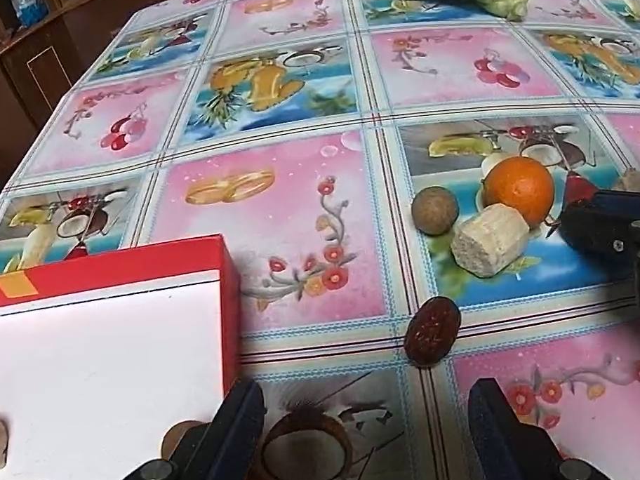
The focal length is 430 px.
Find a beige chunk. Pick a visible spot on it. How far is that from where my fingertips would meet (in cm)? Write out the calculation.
Where the fingertips would meet: pixel (365, 386), depth ≈ 13.1 cm
Beige chunk: pixel (489, 240), depth ≈ 16.9 cm
Ahead = object depth - fingertip depth = 16.9 - 13.1 = 3.8 cm
Right of the fingertips ≈ 5.0 cm
Down from the fingertips ≈ -4.8 cm
Total distance = √(ahead² + right² + down²) = √(3.8² + 5.0² + (-4.8)²) = 7.9 cm
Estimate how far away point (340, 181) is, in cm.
22.8
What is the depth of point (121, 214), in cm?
23.3
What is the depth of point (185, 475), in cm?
7.4
